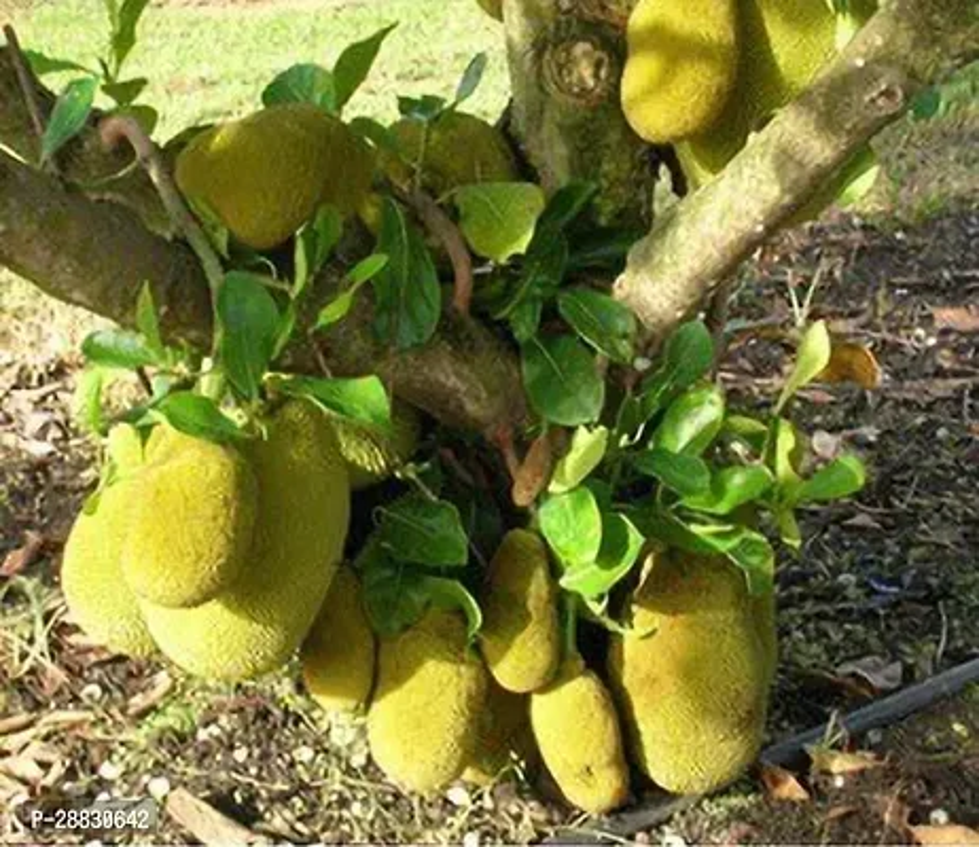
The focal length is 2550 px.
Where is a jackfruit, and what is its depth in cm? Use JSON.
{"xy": [272, 557], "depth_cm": 297.9}
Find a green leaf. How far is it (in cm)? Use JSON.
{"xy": [405, 282], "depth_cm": 311.9}
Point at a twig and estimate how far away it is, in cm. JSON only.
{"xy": [166, 195], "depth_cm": 299.8}
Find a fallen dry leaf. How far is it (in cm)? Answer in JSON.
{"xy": [842, 761], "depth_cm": 359.4}
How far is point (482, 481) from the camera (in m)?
3.459
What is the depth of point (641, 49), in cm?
293.2
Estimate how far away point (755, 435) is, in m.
3.361
